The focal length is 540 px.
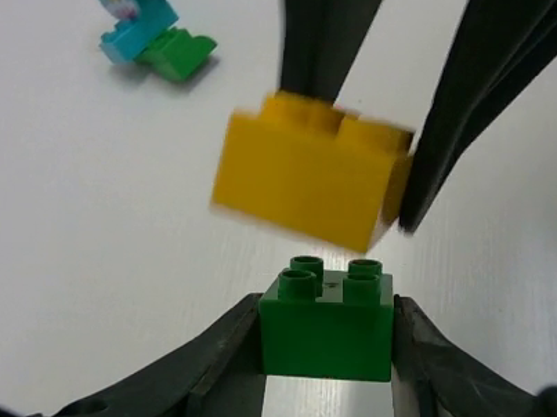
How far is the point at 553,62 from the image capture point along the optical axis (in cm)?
45.7

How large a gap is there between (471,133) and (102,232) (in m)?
0.34

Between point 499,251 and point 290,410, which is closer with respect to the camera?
point 290,410

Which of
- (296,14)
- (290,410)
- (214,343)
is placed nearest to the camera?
(214,343)

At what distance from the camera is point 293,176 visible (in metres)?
0.10

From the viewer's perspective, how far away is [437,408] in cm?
7.1

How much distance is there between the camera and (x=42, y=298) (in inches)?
15.97

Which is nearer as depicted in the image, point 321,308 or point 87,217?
point 321,308

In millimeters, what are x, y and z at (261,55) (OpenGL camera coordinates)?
(-13, 135, -497)

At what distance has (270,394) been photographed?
351 mm

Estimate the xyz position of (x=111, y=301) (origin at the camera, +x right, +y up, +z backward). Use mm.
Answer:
(-118, -67, -398)

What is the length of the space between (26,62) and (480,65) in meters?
0.50

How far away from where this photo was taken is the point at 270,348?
0.440 feet

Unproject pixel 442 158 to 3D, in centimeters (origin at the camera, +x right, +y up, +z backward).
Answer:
(4.0, 1.2, -12.9)

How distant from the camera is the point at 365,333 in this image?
0.13 meters

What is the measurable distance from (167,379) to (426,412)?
43 mm

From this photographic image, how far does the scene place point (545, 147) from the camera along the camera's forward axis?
0.42m

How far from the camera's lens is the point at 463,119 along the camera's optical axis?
4.82 inches

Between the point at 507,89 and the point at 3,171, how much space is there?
426 mm

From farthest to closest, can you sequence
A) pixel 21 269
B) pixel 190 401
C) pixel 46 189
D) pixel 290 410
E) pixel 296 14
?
pixel 46 189, pixel 21 269, pixel 290 410, pixel 296 14, pixel 190 401

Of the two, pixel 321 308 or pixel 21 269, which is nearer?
pixel 321 308

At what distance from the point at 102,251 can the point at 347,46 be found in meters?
0.32
